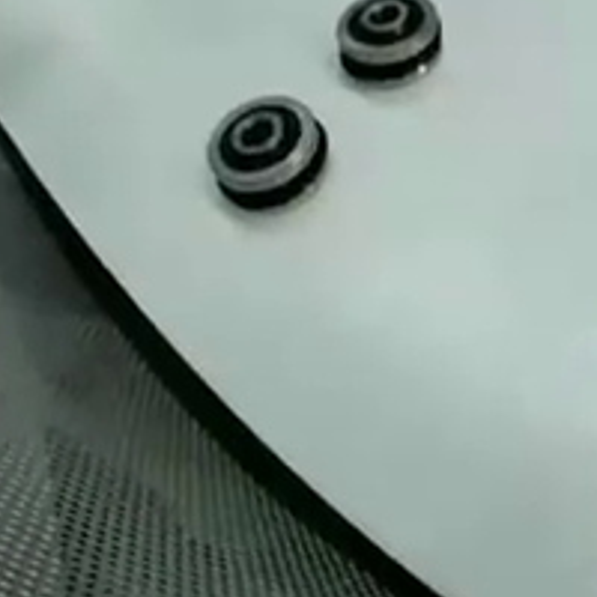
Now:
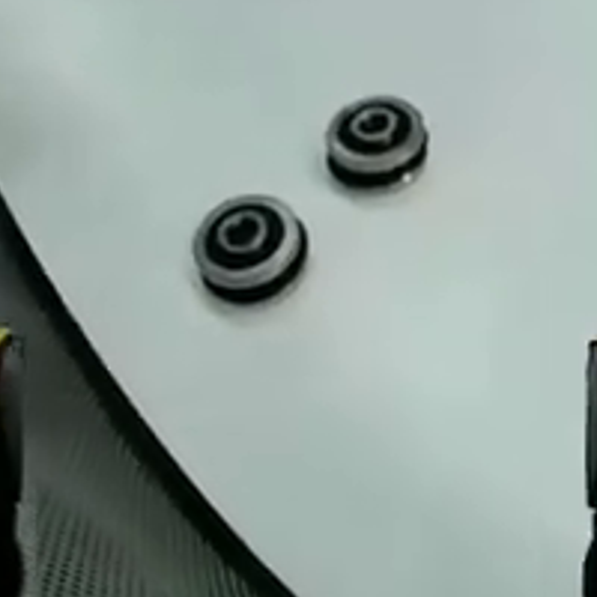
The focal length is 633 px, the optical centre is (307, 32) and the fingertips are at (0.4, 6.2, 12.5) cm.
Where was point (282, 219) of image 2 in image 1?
[297, 117]
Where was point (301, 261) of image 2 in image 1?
[320, 159]
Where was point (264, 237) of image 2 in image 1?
[279, 137]
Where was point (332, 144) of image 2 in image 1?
[343, 39]
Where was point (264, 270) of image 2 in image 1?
[281, 170]
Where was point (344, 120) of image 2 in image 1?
[355, 14]
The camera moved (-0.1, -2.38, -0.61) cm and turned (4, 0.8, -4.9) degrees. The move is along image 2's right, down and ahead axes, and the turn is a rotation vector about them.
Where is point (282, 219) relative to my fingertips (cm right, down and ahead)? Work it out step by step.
In image 1: (297, 117)
Lens distortion: too large to triangulate
Depth ≈ 23.3 cm
Right of the camera ≈ -0.9 cm
Down from the camera ≈ 7.1 cm
From the fingertips = (right, down, depth) - fingertips = (-0.9, 7.1, 23.3) - (0.4, 6.2, 12.5) = (-1.3, 0.9, 10.8) cm
Is that point where the fingertips would close? no
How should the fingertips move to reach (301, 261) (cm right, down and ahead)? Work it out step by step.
In image 1: (320, 159)
Lens distortion: too large to triangulate
Depth ≈ 22.5 cm
Right of the camera ≈ -0.2 cm
Down from the camera ≈ 8.5 cm
From the fingertips = (right, down, depth) - fingertips = (-0.2, 8.5, 22.5) - (0.4, 6.2, 12.5) = (-0.6, 2.3, 10.0) cm
Is that point where the fingertips would close? no
